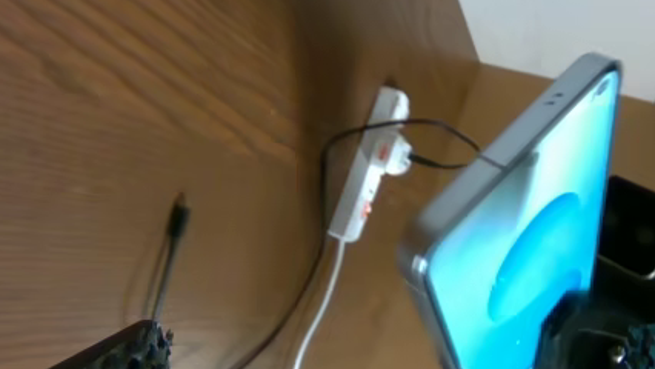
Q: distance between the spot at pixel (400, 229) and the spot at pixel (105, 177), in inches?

About 25.4 inches.

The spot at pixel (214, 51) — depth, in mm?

About 374 millimetres.

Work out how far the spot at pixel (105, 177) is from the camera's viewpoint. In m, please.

About 0.333 metres.

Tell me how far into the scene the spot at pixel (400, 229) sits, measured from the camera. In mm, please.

About 912 millimetres.

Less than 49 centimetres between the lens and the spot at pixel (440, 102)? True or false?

False.

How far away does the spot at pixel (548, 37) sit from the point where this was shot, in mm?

About 788 millimetres.

